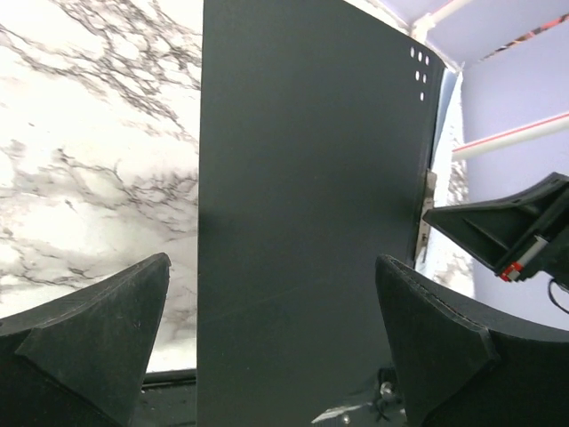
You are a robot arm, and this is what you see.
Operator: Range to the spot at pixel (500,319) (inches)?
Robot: 3.1 in.
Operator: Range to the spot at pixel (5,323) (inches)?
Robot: 3.1 in.
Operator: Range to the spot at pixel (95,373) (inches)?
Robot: 3.6 in.
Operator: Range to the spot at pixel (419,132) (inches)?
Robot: 12.4 in.
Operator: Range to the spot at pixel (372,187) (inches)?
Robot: 10.9 in.
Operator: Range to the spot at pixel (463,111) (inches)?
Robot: 37.3 in.
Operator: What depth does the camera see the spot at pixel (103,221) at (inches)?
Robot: 14.3 in.
